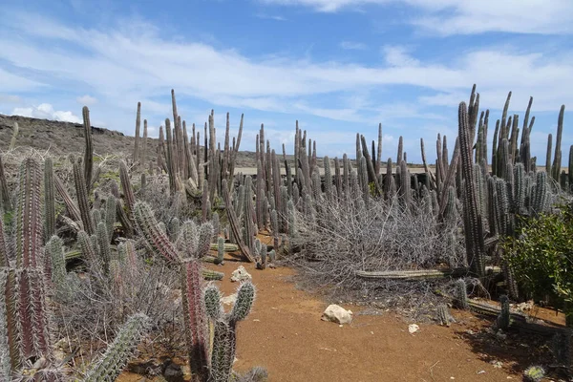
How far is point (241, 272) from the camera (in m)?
6.770
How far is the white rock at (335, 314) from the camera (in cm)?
518.0
